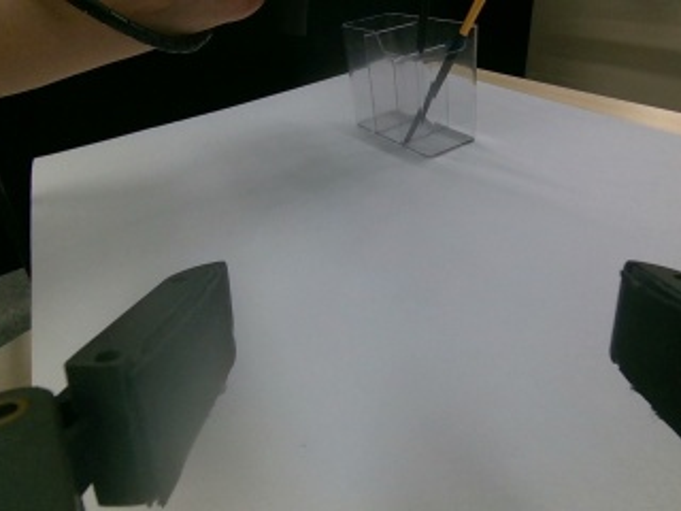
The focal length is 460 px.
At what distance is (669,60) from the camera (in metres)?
1.169

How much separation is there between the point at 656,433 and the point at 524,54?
4.541 ft

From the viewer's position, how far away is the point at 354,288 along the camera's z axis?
279 millimetres

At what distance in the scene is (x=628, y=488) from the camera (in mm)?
159

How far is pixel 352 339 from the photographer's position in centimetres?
24.5

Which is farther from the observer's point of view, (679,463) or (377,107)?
(377,107)

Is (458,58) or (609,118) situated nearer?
(458,58)

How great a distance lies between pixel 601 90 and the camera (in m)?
1.340

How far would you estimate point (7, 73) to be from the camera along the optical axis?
12.64 inches

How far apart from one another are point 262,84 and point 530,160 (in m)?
0.829

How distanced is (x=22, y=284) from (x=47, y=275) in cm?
153.2

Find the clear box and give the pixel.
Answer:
[411, 81]

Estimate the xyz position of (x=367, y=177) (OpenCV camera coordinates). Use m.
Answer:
(0.023, -0.066, 0.394)

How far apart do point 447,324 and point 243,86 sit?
0.959 meters

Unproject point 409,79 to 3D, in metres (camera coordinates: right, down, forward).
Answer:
(0.058, -0.145, 0.378)

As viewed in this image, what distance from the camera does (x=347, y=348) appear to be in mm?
241

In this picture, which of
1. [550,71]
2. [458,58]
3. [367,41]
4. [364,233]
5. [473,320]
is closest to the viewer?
[473,320]

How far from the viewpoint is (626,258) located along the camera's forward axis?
257 millimetres
